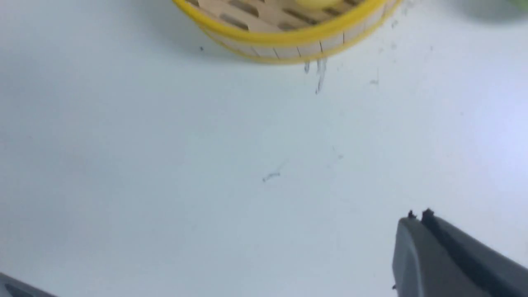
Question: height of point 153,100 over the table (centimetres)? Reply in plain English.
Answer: Measured up from the table, point 153,100 is at 0.0 centimeters.

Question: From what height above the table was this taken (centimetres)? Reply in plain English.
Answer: The lens's height over the table is 32.3 centimeters.

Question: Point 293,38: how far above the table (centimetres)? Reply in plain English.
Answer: Point 293,38 is 6.4 centimeters above the table.

